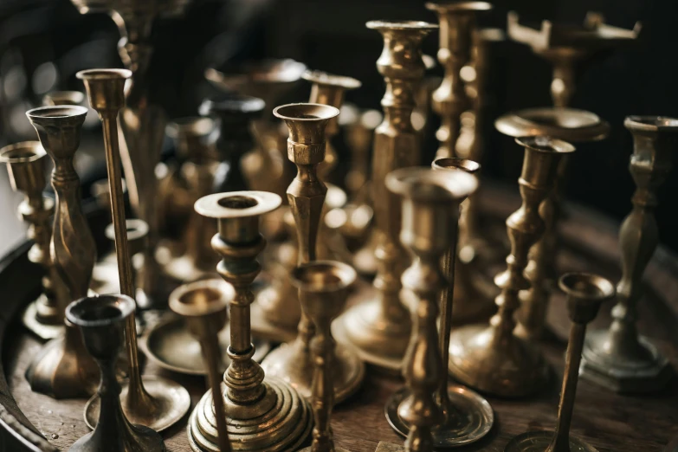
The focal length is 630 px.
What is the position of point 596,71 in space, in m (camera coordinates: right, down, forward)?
(0.62, -0.37, 1.51)

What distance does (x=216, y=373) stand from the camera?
564mm

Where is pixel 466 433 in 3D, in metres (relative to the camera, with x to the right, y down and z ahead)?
(0.15, 0.24, 0.72)

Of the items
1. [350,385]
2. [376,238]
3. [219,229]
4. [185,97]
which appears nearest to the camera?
[219,229]

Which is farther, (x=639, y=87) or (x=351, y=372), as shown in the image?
(x=639, y=87)

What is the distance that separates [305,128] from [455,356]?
39 cm

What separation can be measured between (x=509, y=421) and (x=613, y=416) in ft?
0.45

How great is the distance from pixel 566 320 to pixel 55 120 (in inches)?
30.9

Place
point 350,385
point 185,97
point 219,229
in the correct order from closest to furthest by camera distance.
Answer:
point 219,229, point 350,385, point 185,97

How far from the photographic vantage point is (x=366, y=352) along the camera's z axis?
892 mm

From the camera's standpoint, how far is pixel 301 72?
1.08 metres

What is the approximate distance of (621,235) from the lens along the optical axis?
829 mm

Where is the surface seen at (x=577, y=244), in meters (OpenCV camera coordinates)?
(0.46, 0.04, 1.21)

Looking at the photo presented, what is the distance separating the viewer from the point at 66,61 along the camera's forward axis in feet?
7.46

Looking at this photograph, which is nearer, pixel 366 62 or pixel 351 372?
pixel 351 372

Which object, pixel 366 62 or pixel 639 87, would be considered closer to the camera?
pixel 639 87

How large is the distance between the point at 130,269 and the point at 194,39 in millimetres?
2238

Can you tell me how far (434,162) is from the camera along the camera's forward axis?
0.66 meters

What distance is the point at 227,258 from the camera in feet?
1.96

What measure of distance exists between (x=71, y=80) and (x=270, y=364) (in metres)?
1.80

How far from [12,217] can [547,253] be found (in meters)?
1.61

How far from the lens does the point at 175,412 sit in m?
0.75

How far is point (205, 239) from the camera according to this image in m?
1.11
